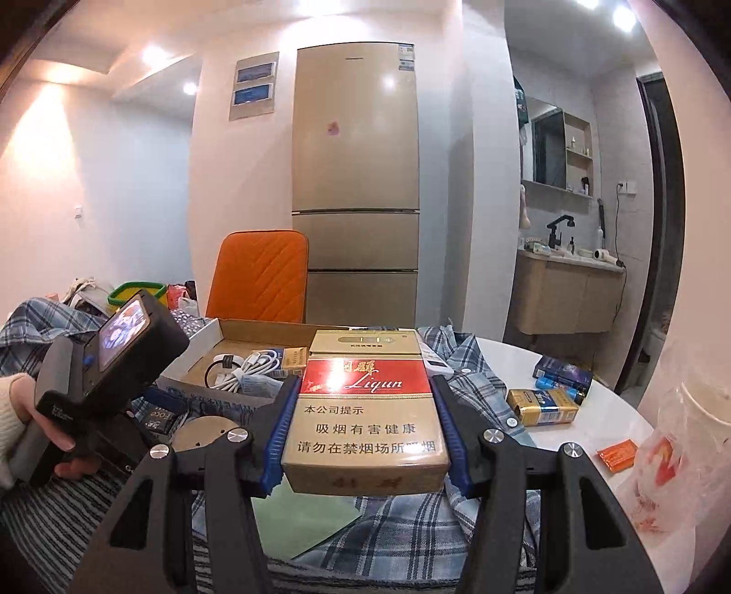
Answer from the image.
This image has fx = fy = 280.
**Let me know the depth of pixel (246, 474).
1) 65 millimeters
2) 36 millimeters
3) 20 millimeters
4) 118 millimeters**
1

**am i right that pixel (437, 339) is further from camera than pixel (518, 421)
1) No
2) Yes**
2

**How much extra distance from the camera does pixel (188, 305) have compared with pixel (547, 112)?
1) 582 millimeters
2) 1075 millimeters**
2

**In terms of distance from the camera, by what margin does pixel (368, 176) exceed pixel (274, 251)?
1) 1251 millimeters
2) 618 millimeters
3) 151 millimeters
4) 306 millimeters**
4

